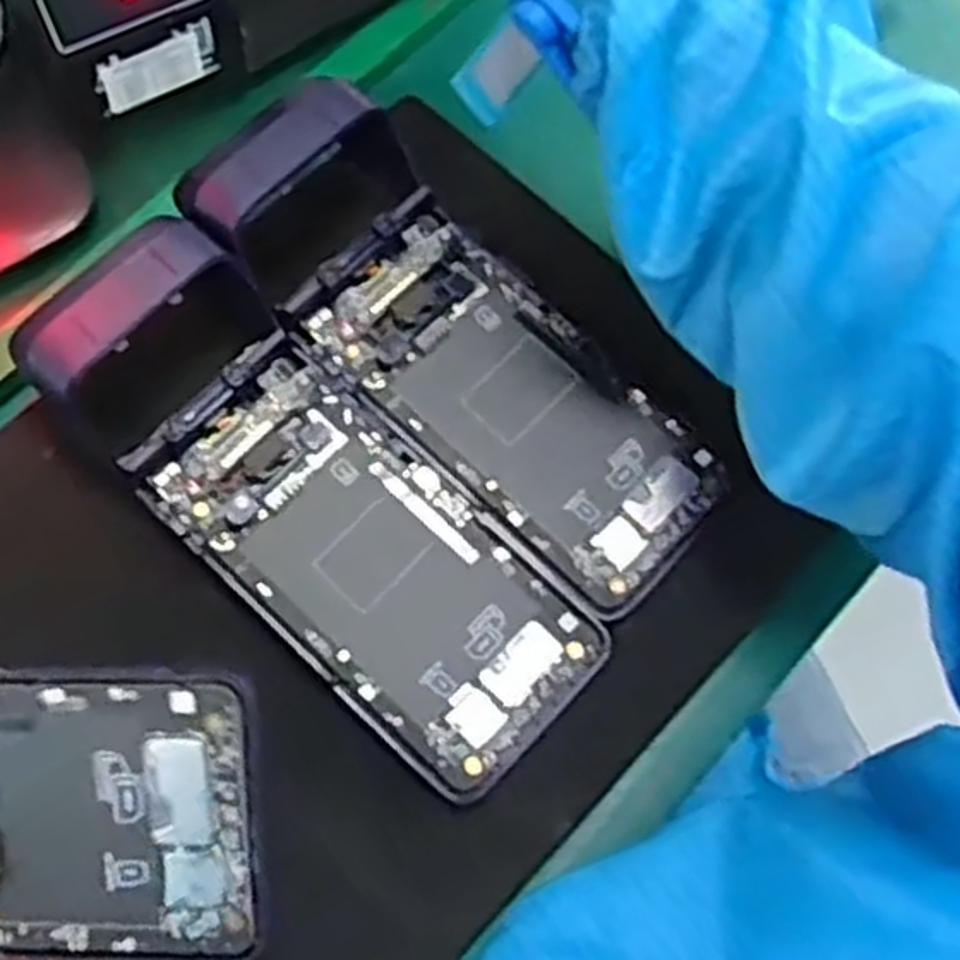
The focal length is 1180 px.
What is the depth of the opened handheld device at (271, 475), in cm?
39.9
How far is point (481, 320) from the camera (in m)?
0.401
